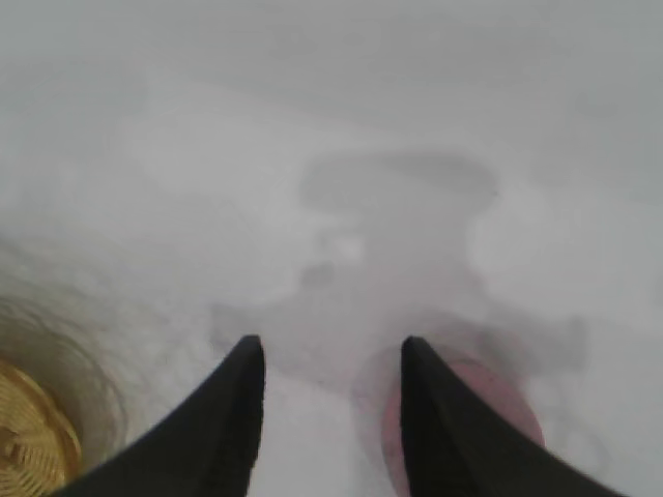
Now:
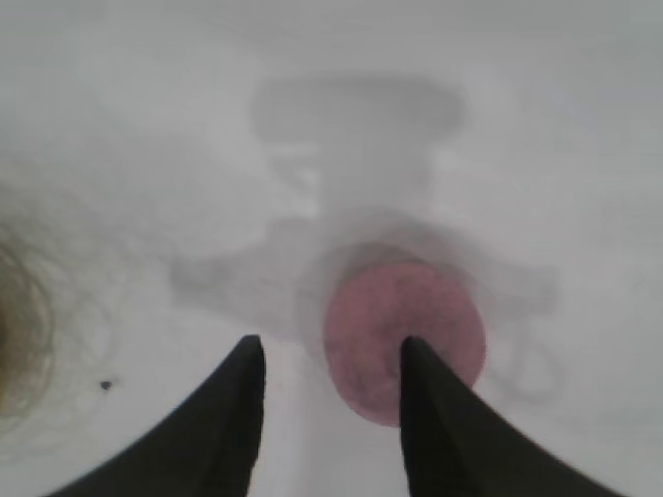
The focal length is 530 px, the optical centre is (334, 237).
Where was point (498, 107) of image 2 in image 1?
[539, 212]
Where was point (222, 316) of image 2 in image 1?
[279, 417]
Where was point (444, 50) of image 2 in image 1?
[484, 162]
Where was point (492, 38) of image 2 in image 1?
[529, 150]
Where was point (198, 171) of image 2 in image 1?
[257, 277]
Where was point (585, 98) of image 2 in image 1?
[625, 202]
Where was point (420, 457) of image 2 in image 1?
on the gripper
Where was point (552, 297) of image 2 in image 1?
[610, 398]
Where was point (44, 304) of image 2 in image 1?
[113, 407]
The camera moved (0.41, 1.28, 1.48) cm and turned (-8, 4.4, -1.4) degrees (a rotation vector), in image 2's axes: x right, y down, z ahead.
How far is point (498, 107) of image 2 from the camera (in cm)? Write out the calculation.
Match in image 1: (539, 212)
Lens distortion: small
Without the rotation = (539, 212) rotated by (8, -4.4, 1.4) degrees = (498, 143)
Parallax in y = 143 - 107 = 36 px
Pixels from centre = 143 - 237 = -94 px
Depth = (focal length × move down - pixels from centre × move ahead) / parallax = (530 × 1.28 - (-94) × 1.48) / 36 = (678.4 - (-139.12)) / 36 = 817.52 / 36 = 22.7 cm
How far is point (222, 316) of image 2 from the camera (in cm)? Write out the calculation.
Match in image 1: (279, 417)
Lens distortion: small
Without the rotation = (279, 417) rotated by (8, -4.4, 1.4) degrees = (237, 337)
Parallax in y = 337 - 316 = 21 px
Pixels from centre = 337 - 237 = 100 px
Depth = (focal length × move down - pixels from centre × move ahead) / parallax = (530 × 1.28 - 100 × 1.48) / 21 = (678.4 - 148) / 21 = 530.4 / 21 = 25.3 cm
